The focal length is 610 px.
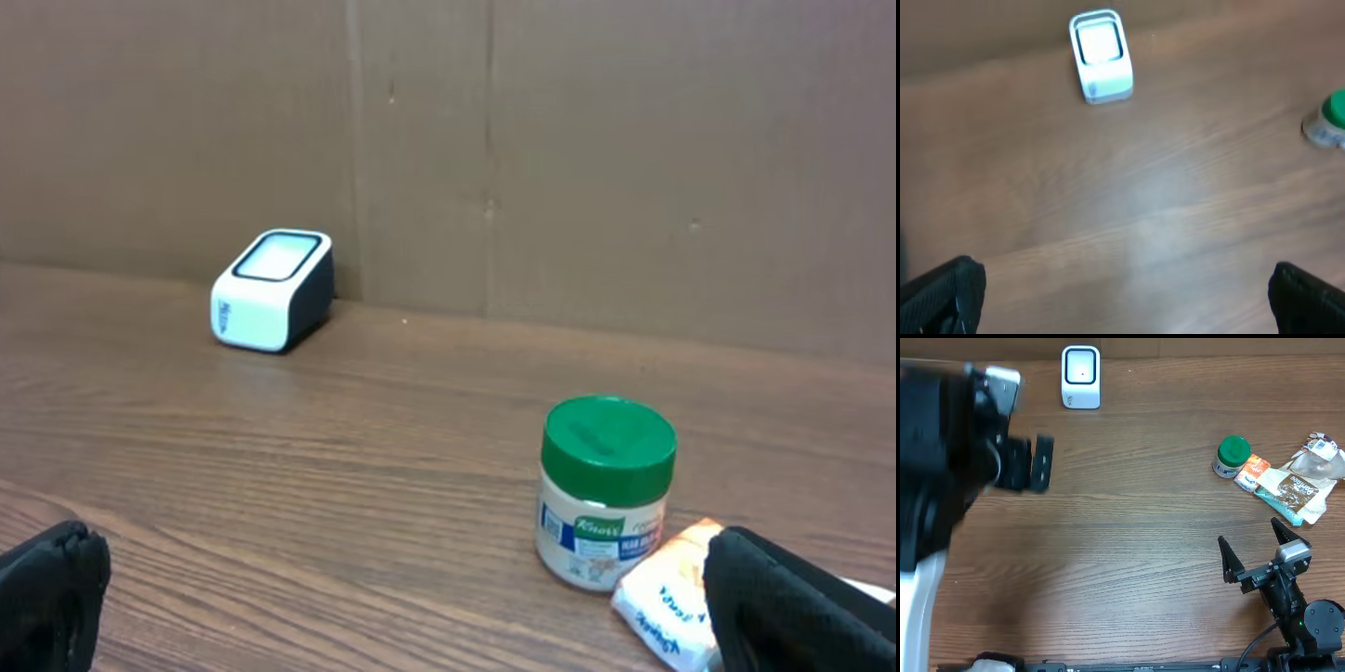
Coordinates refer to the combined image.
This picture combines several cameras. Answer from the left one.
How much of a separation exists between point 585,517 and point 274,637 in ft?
0.537

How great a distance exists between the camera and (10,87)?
0.754m

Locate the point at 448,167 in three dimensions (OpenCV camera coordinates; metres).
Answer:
(0.000, -0.169, 0.606)

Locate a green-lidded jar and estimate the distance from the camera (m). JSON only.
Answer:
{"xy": [606, 489], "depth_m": 0.293}

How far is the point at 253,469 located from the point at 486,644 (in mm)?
204

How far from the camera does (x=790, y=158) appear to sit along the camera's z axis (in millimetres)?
512

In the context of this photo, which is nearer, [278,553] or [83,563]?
[83,563]

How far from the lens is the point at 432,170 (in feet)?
2.009

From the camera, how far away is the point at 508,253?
2.043ft

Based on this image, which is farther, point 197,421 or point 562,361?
point 562,361

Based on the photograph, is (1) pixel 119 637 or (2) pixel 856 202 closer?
(1) pixel 119 637

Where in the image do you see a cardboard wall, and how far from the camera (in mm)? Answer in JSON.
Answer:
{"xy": [575, 151], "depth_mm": 563}

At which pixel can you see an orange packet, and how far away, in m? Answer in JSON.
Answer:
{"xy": [677, 596], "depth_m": 0.287}

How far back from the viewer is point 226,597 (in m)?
0.315

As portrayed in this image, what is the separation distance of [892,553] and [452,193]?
0.450 m

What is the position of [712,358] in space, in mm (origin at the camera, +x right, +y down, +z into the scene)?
(242, 21, 568)

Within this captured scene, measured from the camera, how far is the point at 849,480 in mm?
409

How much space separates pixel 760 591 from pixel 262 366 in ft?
1.693

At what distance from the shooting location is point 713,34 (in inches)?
19.43

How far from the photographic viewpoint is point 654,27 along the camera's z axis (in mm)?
504
